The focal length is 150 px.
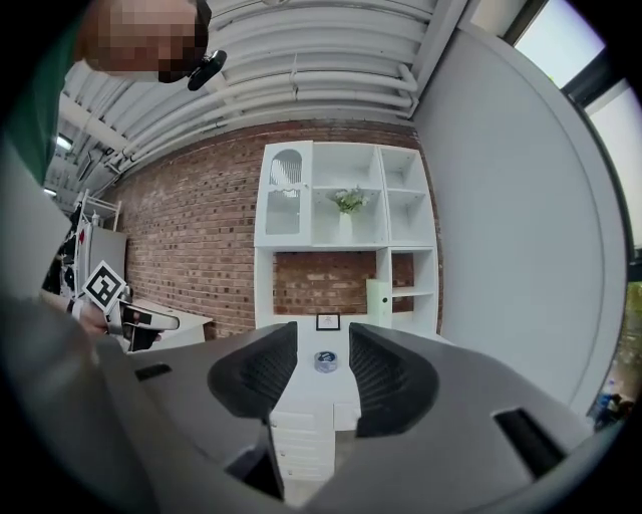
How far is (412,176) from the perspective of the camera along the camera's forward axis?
0.915 metres

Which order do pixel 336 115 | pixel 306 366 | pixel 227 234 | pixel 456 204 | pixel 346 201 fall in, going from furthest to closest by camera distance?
pixel 336 115, pixel 227 234, pixel 456 204, pixel 346 201, pixel 306 366

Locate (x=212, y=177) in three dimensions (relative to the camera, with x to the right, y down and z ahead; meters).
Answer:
(-1.080, -0.721, 1.210)

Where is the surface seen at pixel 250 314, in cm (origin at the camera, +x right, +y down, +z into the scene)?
(-55.2, 49.6, 105.0)

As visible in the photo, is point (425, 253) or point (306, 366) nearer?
point (306, 366)

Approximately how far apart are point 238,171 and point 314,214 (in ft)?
2.899

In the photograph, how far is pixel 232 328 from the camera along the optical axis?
103.9 cm

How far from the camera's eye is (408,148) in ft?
3.935

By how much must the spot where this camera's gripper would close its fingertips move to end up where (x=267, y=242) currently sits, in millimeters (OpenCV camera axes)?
(-278, -95, 657)

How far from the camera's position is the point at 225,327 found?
1041 mm

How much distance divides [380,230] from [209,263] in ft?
4.418

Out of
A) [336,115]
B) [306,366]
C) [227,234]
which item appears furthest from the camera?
[336,115]

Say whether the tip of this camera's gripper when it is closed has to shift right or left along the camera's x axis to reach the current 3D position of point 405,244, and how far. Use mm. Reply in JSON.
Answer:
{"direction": "right", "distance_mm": 465}

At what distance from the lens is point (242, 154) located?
1.229 metres

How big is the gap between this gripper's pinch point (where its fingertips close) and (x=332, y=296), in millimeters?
991

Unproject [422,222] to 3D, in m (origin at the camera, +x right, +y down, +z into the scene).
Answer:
(0.643, -0.179, 0.852)

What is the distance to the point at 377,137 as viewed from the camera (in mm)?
1216

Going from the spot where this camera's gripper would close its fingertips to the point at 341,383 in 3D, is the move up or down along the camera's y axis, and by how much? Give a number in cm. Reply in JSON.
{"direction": "down", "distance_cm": 42.2}

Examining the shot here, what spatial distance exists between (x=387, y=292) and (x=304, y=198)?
657mm

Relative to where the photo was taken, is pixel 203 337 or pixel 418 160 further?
pixel 203 337

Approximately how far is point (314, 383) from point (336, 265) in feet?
2.465

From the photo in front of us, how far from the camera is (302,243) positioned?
75.4 cm

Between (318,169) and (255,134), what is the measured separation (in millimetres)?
907

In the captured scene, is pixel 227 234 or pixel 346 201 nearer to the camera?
pixel 346 201

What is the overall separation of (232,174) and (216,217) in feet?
1.422

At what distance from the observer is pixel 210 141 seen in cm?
128.3

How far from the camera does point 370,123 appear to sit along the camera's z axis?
1.240 metres
